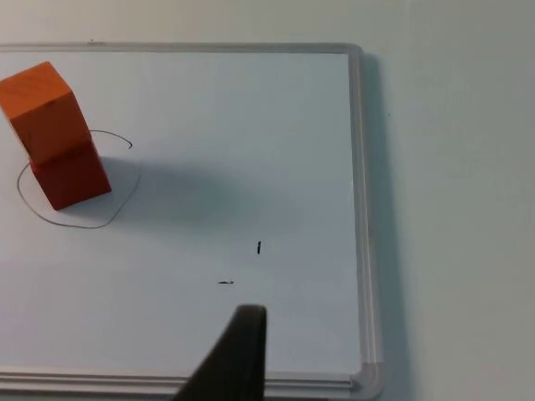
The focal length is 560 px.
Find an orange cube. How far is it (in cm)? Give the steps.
Location: (35, 98)
Endpoints: (21, 72), (64, 152)
Size in the image = sqrt((64 - 21)^2 + (152 - 72)^2) = 91 px
Real size ≈ 6.7 cm
Distance from the camera = focal length * real size / size in the image = 560 * 6.7 / 91 = 41.2 cm
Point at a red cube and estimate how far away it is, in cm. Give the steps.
Location: (72, 178)
Endpoints: (42, 187), (101, 165)
Size in the image = sqrt((101 - 42)^2 + (187 - 165)^2) = 63 px
Real size ≈ 4.9 cm
Distance from the camera = focal length * real size / size in the image = 560 * 4.9 / 63 = 43.6 cm
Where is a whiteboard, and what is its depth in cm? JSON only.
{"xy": [240, 153], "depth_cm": 51.6}
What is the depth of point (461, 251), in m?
0.446
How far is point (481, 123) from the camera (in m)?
0.543
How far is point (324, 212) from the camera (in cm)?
46.9
